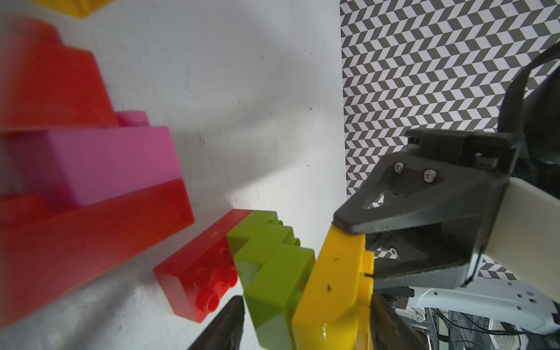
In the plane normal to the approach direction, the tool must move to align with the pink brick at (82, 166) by 5.8 cm left and 6.9 cm up.
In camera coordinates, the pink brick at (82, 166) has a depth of 5.3 cm.
